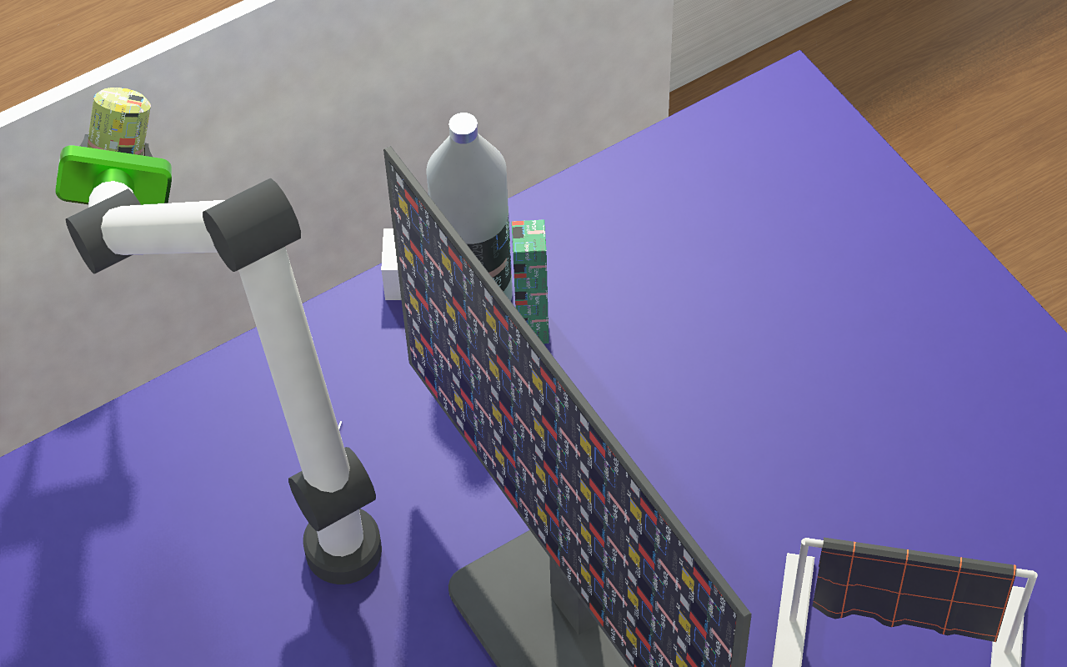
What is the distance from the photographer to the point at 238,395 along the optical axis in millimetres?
2574

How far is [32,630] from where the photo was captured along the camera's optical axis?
7.901ft

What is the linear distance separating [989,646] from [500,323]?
2.271 ft

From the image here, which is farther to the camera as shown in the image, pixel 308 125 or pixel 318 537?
pixel 308 125

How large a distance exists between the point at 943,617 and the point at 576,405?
0.546 meters

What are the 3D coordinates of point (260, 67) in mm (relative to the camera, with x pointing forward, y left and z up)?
(2764, 337, 328)

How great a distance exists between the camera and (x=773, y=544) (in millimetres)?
2449

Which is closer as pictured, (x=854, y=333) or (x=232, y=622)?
(x=232, y=622)

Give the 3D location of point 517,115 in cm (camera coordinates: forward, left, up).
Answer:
(313.8, 2.3, 30.6)

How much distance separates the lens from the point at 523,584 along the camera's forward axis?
2.416m

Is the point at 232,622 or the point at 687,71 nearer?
the point at 232,622

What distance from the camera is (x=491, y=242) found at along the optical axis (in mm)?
2507

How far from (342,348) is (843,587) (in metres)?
0.674

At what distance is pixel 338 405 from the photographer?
2.564 m

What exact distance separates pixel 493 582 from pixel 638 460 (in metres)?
0.226

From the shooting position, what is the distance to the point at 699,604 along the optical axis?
192.9cm

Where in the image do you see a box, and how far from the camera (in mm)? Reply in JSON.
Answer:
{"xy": [531, 274], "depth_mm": 2492}

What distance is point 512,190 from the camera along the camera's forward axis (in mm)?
3266
